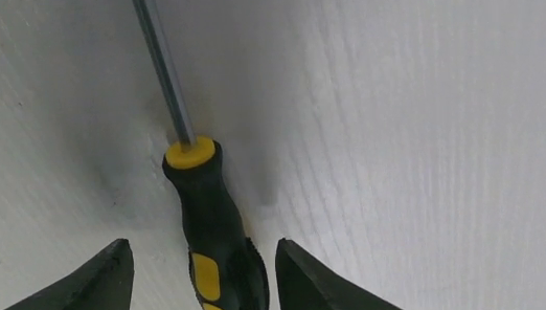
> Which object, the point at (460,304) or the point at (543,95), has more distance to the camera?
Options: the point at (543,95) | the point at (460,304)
the point at (460,304)
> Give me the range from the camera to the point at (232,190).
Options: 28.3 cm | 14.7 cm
14.7 cm
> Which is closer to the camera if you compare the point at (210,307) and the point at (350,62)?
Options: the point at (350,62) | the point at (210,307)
the point at (350,62)
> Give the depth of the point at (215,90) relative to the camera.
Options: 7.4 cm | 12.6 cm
12.6 cm
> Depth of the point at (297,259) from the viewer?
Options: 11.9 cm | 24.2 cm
11.9 cm
